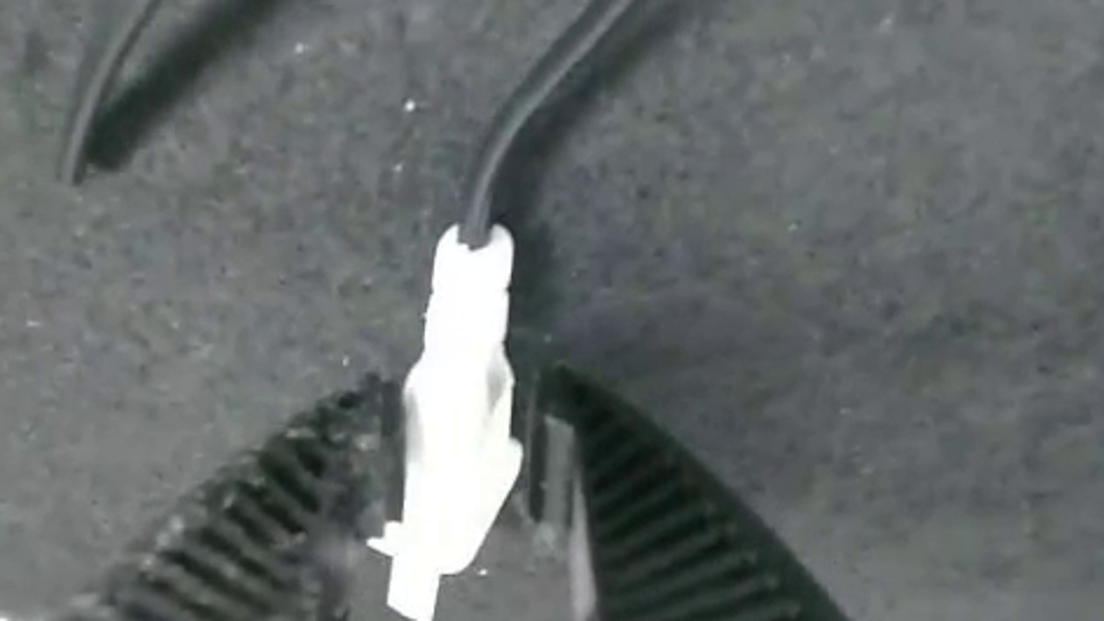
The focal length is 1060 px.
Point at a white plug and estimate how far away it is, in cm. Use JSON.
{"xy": [463, 454], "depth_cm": 12.0}
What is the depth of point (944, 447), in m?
0.132
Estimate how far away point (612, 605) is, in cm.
9.2
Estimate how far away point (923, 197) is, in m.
0.113
